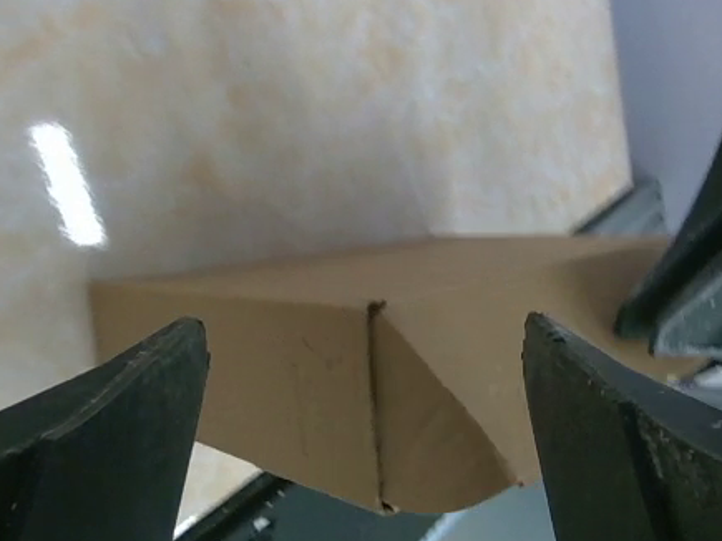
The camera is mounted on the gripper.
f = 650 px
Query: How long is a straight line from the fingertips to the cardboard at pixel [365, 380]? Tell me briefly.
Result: About 0.030 m.
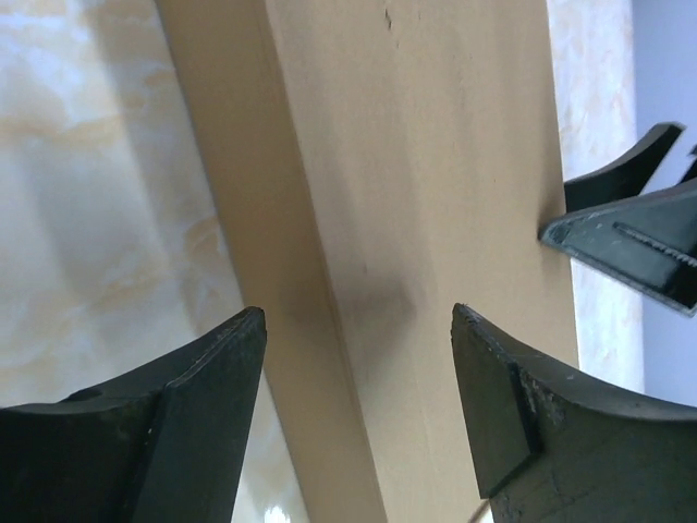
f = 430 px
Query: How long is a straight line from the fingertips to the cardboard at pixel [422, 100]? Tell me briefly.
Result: About 0.081 m.
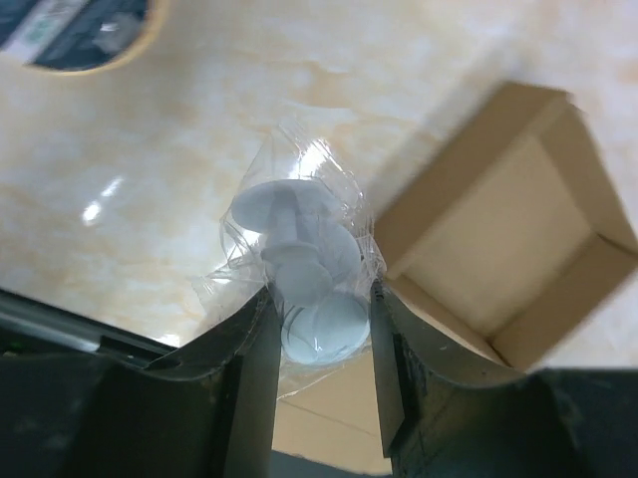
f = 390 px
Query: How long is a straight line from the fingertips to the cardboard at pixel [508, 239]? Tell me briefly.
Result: About 0.329 m.
